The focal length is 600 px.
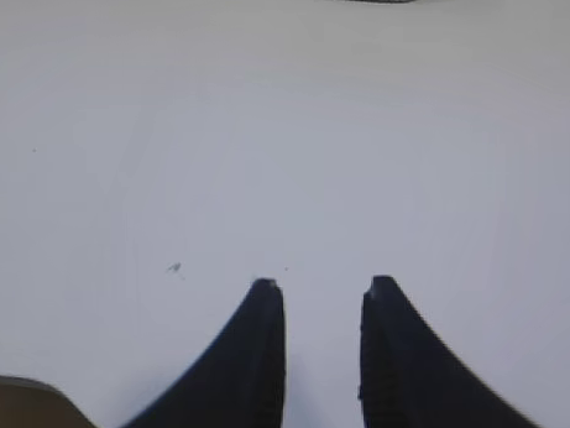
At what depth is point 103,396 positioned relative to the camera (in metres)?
0.332

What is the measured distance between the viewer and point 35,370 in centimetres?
34.1

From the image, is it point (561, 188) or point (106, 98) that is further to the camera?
point (106, 98)

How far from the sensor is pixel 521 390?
0.321 meters

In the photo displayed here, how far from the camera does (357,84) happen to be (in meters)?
0.446

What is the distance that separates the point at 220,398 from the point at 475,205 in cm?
33.1

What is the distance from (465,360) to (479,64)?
0.235 m

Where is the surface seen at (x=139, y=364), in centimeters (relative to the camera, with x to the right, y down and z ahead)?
(-7.7, 8.0, 34.0)

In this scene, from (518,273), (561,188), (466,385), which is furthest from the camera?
(561,188)

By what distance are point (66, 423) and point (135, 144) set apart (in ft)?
0.591

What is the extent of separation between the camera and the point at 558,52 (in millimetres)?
457

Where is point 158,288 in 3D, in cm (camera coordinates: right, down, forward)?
(-7.3, 4.3, 36.3)

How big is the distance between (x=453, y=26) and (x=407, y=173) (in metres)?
0.159

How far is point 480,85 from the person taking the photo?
1.447 ft

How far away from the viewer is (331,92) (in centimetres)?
44.3

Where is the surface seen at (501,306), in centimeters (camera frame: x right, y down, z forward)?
(12.4, 5.3, 34.6)

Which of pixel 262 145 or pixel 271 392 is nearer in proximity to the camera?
pixel 271 392

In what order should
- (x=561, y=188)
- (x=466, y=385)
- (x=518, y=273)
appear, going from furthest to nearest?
(x=561, y=188) → (x=518, y=273) → (x=466, y=385)

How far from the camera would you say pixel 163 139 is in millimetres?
424

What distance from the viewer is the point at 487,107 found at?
0.429 meters

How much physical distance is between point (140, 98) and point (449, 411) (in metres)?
0.407

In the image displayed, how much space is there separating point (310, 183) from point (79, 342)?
0.538ft

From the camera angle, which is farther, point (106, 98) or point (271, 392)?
point (106, 98)
